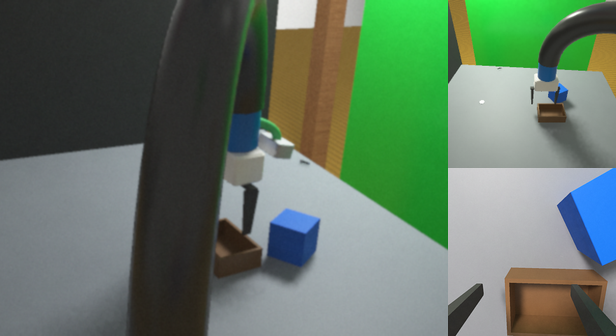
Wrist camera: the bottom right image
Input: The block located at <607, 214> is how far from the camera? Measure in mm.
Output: 80mm.
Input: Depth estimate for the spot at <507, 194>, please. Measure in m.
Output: 0.133m.
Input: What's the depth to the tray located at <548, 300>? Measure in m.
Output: 0.159m.
